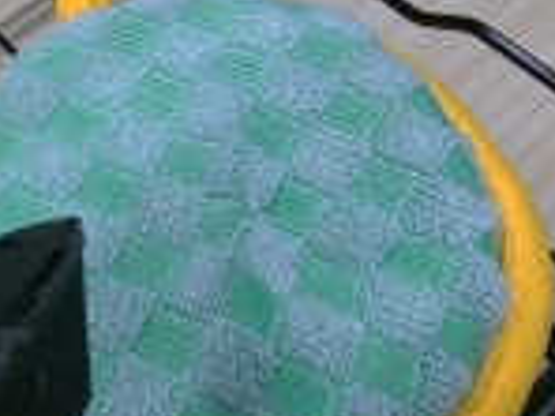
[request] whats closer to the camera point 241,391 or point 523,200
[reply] point 241,391
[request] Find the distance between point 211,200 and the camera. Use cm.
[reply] 14.2
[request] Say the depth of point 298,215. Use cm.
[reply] 14.0
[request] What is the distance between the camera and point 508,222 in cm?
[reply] 14.7
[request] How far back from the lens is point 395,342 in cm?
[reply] 13.0
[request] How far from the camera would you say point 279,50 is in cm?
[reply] 15.8
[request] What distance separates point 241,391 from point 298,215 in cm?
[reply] 3.2
